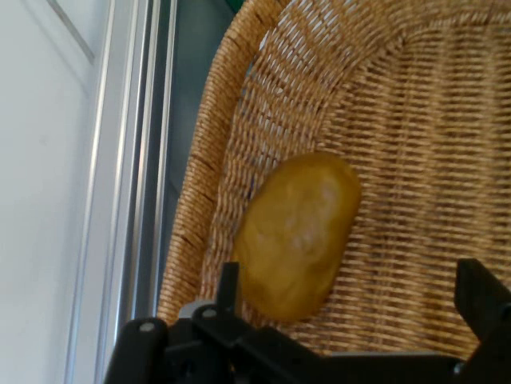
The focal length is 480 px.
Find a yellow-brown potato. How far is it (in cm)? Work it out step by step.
Position in the image: (291, 236)
Opposite edges: (266, 314), (320, 153)
Span in pixels = sqrt((320 - 266)^2 + (314 - 153)^2) = 170 px
True span ≈ 8.9 cm
Distance from the camera = focal length * true span / span in pixels = 480 * 8.9 / 170 = 25.1 cm
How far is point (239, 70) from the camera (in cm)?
28.1
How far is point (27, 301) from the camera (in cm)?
39.8
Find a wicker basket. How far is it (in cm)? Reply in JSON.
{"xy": [394, 86], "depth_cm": 29.8}
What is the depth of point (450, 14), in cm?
29.3
